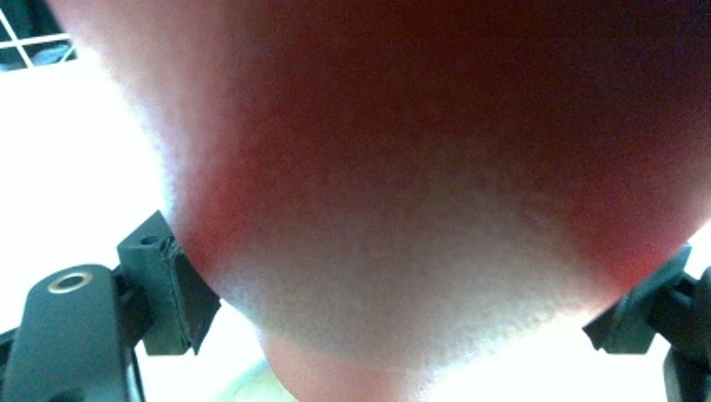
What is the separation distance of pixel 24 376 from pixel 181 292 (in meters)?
0.027

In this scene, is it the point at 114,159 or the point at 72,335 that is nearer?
the point at 72,335

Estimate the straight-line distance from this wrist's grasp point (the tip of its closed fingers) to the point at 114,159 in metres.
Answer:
0.208

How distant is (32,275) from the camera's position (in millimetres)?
172

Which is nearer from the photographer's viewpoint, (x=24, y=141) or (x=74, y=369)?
(x=74, y=369)

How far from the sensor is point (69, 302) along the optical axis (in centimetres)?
6.0

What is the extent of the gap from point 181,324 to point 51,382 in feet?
0.093

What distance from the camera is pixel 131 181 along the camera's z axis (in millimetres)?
224

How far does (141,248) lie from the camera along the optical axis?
0.221ft

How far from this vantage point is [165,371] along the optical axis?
13.8 centimetres

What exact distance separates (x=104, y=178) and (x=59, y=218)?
0.117 feet

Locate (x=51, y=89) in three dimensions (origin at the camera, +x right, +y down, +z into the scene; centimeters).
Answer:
(-24.5, -9.0, 29.1)

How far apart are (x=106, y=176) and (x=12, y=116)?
0.111 meters

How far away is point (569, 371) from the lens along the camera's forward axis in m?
0.162

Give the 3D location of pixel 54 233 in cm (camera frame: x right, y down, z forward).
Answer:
(-15.9, 1.7, 19.1)

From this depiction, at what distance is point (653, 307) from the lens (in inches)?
2.86

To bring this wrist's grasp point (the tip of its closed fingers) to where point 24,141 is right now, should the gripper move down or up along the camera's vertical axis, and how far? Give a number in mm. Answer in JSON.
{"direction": "up", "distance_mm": 36}

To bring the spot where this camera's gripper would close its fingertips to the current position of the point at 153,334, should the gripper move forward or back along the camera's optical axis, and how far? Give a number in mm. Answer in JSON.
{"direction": "back", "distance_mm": 32}

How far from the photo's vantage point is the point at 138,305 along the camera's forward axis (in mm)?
69

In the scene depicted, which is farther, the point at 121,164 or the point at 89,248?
the point at 121,164

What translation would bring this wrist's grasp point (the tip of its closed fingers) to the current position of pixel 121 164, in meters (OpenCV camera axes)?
(-0.156, -0.019, 0.126)

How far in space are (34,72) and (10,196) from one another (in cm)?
16.5

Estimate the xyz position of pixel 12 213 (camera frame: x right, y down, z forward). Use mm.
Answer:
(-188, 7, 197)

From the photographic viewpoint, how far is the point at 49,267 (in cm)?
17.6

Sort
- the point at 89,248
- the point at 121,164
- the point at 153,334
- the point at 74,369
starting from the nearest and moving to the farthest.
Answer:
the point at 74,369, the point at 153,334, the point at 89,248, the point at 121,164

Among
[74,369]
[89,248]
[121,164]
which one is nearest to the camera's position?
[74,369]

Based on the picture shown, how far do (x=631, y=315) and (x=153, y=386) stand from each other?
5.90 inches
